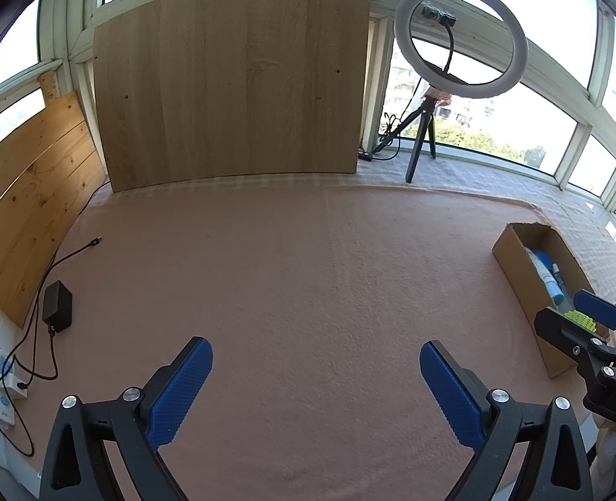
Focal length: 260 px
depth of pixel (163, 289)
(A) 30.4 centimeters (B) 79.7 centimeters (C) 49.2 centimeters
(A) 30.4 centimeters
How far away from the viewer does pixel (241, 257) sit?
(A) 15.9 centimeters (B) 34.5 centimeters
(B) 34.5 centimeters
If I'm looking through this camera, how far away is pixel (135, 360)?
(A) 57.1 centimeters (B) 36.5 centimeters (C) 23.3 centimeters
(C) 23.3 centimeters
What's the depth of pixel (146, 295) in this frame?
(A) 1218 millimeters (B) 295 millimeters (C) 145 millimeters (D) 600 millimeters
(B) 295 millimeters
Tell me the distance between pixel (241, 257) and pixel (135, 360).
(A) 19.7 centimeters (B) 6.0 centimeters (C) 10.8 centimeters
(A) 19.7 centimeters
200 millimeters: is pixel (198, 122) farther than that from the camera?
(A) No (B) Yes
(B) Yes
